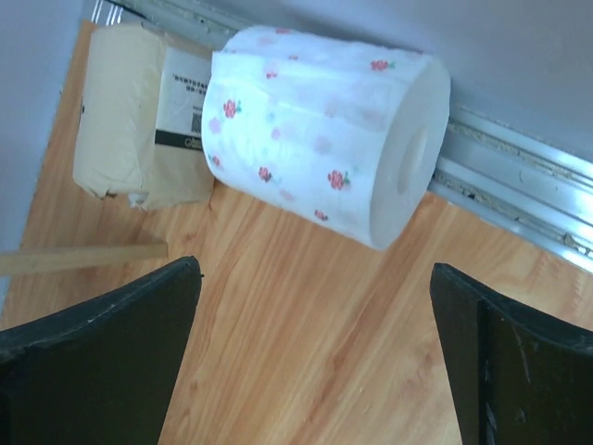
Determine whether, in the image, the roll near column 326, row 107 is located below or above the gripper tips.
above

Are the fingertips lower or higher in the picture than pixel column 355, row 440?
higher

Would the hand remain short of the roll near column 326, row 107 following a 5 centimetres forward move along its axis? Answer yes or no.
yes

